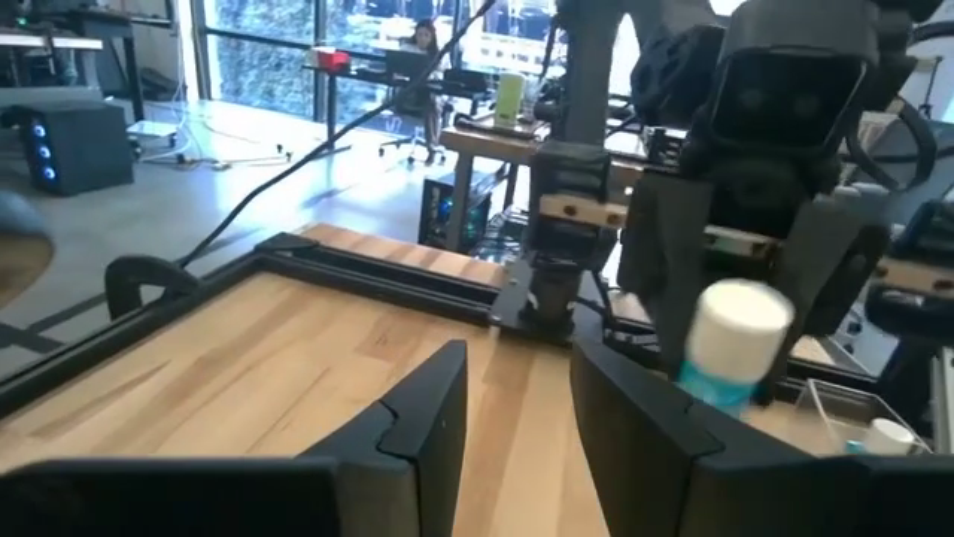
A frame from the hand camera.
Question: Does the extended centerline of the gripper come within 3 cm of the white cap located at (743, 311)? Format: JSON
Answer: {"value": false}

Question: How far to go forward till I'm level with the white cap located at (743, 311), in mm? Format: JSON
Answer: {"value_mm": 26}

